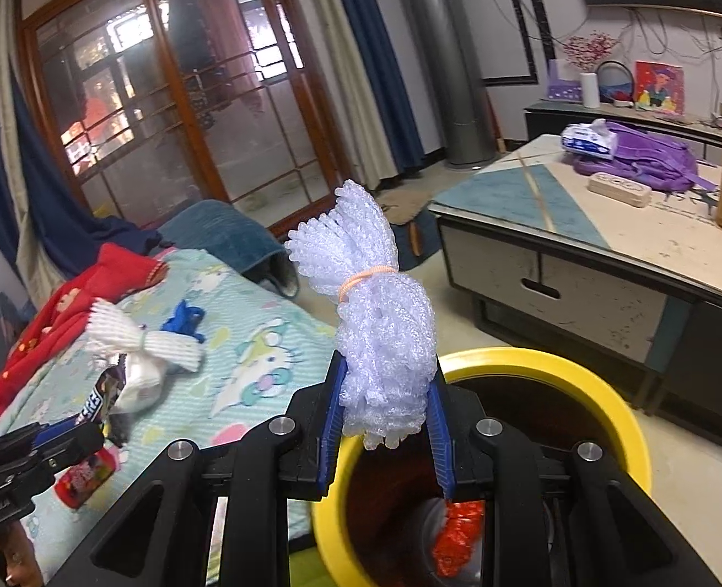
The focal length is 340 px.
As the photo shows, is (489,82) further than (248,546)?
Yes

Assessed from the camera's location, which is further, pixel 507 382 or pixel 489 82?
pixel 489 82

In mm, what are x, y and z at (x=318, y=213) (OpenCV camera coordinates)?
(-287, -526, 2189)

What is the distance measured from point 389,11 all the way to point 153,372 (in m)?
2.478

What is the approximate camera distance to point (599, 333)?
588 millimetres

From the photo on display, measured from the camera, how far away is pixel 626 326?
0.516m

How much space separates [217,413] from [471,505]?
0.333 m

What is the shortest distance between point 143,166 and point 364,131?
135.4 centimetres

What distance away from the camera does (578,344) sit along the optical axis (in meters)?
0.721

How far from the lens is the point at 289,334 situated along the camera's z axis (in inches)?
13.29

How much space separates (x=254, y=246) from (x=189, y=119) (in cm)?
117.0

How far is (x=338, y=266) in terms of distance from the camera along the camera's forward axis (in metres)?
0.162

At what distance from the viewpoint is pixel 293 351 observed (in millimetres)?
318

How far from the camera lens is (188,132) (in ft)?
5.191

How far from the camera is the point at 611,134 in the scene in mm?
640

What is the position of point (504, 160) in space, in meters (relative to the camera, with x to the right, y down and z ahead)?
(0.449, -0.420, 0.939)

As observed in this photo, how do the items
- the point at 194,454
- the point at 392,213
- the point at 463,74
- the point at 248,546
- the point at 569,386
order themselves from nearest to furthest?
the point at 248,546
the point at 194,454
the point at 569,386
the point at 392,213
the point at 463,74

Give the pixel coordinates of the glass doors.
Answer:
(178, 99)
